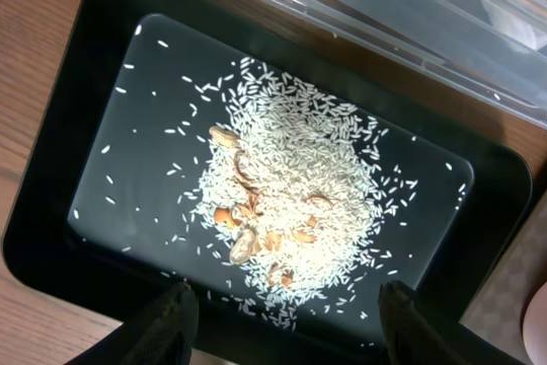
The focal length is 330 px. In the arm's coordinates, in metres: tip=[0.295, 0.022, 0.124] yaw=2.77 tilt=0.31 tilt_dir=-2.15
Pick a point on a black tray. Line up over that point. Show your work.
Black tray: pixel (94, 154)
Going straight down, the gripper lands at: (270, 206)
Error right in the picture: about -0.114 m
Error up in the picture: about 0.034 m
Picture right, in the arm's axes = (cos(yaw), sin(yaw)) = (cos(2.77), sin(2.77)) = (-0.932, 0.363)
Picture up, in the arm's axes = (-sin(yaw), cos(yaw)) = (-0.363, -0.932)
Move = error right * picture right + error up * picture up = -0.114 * (-0.932, 0.363) + 0.034 * (-0.363, -0.932) = (0.094, -0.073) m
New position = tip + move = (0.295, 0.022) + (0.094, -0.073) = (0.389, -0.051) m
Length of the move = sqrt(0.094^2 + (-0.073)^2) = 0.119 m
Lined up before moving (within 0.02 m)? 0.119 >= 0.02, so no
